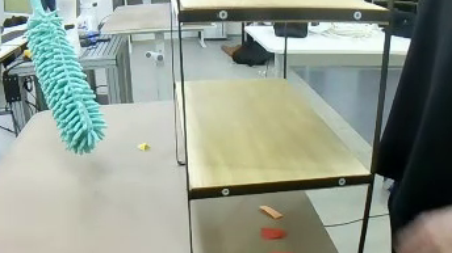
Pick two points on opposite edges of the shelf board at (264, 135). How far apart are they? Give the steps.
Actual size ≈ 18.8 cm
Edges: (187, 140), (333, 132)
Size in pixels = √((333 - 187)² + (140 - 132)²) = 146 px
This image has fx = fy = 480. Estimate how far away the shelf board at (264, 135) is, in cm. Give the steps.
Distance = focal length · actual size / size in pixels = 480 · 18.8 / 146 = 61.8 cm
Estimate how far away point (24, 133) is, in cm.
116.0
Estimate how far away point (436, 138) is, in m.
0.614
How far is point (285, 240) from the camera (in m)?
0.653
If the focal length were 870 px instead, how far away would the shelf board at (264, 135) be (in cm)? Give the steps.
Distance = focal length · actual size / size in pixels = 870 · 18.8 / 146 = 112.0 cm
